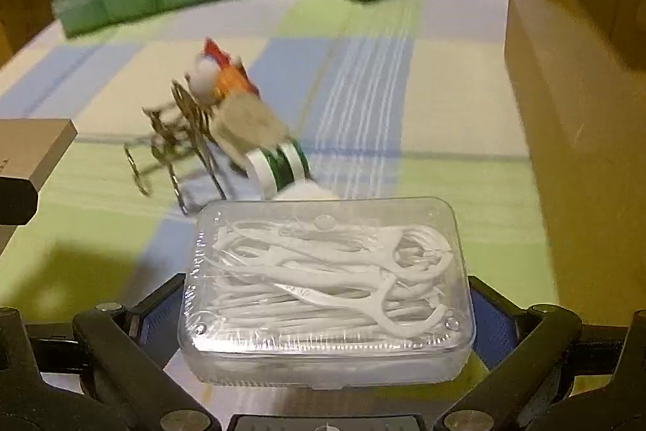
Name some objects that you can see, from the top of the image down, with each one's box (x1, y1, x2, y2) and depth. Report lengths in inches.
1. metal wire figurine: [124, 81, 227, 216], 14.3 in
2. white square plastic case: [179, 198, 475, 389], 4.7 in

